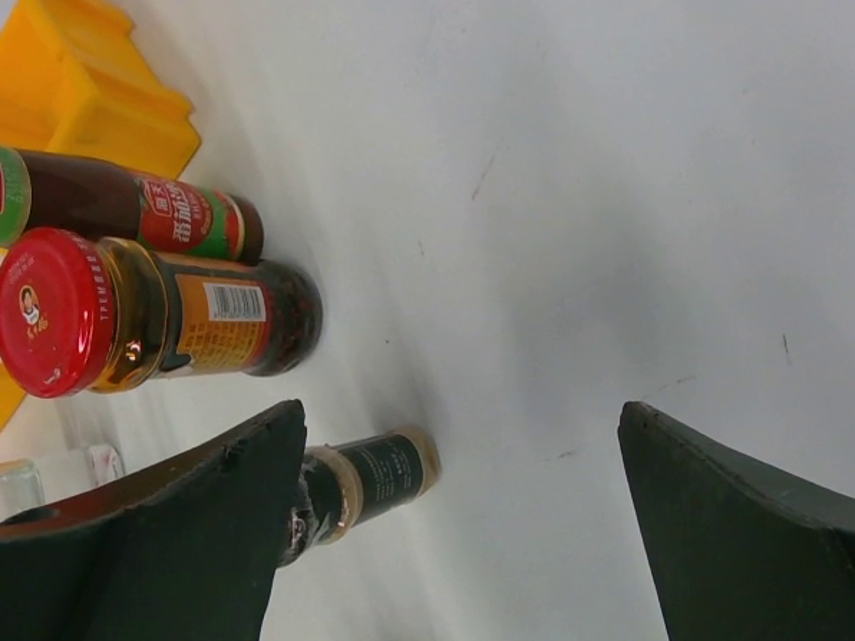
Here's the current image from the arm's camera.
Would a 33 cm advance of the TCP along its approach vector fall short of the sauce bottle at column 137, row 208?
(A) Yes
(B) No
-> B
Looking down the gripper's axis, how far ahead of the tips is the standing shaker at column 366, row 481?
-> 2.5 cm
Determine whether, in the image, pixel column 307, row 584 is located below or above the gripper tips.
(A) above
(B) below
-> B
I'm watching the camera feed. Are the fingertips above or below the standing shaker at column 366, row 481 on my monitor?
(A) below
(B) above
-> B
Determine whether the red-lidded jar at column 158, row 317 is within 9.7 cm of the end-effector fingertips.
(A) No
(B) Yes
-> A
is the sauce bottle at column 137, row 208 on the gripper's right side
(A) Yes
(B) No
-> B
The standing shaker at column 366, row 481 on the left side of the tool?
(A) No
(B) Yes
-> B
